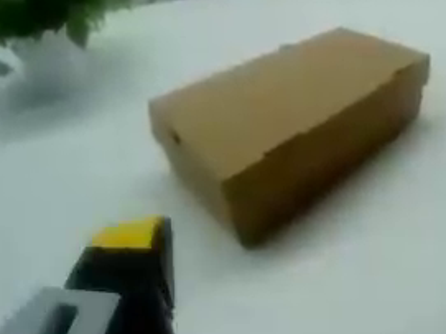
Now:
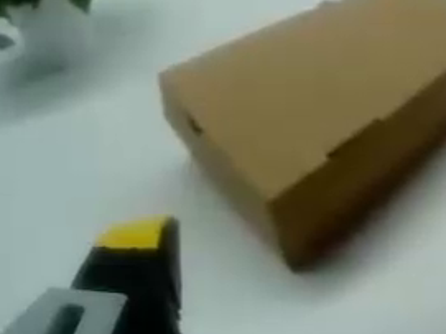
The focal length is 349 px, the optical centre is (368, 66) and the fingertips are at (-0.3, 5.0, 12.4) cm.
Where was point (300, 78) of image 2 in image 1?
[253, 104]
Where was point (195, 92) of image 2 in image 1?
[176, 113]
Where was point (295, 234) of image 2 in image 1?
[246, 218]
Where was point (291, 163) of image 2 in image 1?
[240, 159]
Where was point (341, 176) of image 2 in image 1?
[276, 173]
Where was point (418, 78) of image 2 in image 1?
[340, 103]
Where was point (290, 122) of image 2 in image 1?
[242, 133]
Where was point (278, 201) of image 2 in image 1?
[229, 183]
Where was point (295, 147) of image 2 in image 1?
[244, 149]
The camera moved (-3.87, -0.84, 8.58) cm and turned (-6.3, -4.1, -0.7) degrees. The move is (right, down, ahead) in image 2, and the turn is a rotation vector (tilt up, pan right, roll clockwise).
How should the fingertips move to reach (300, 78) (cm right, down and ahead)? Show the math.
Match in image 1: (253, 104)
Lens distortion: too large to triangulate
Depth ≈ 23.2 cm
Right of the camera = (x − centre x) × depth ÷ focal length = (300 − 368) × 23.2 ÷ 349 = -4.5 cm
Down from the camera = (y − centre y) × depth ÷ focal length = (78 − 66) × 23.2 ÷ 349 = 0.8 cm
From the fingertips = (right, down, depth) − fingertips = (-4.5, 0.8, 23.2) − (-0.3, 5.0, 12.4) = (-4.2, -4.2, 10.8) cm
Is that point where the fingertips would close? no
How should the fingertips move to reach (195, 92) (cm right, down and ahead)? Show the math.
Match in image 1: (176, 113)
Lens distortion: too large to triangulate
Depth ≈ 21.3 cm
Right of the camera ≈ -11.6 cm
Down from the camera ≈ 1.7 cm
From the fingertips = (right, down, depth) − fingertips = (-11.6, 1.7, 21.3) − (-0.3, 5.0, 12.4) = (-11.3, -3.3, 8.9) cm
Is that point where the fingertips would close? no
